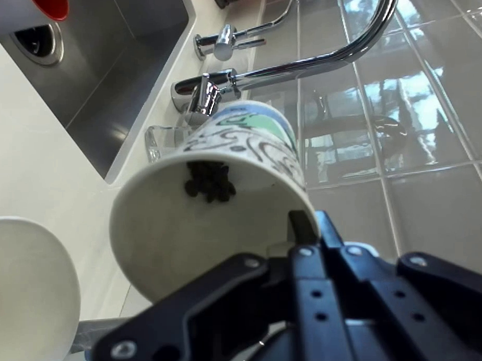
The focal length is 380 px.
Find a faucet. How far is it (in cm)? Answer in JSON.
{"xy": [218, 45], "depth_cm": 75.1}
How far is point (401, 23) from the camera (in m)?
0.74
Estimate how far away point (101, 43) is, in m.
0.78
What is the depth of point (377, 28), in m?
0.56
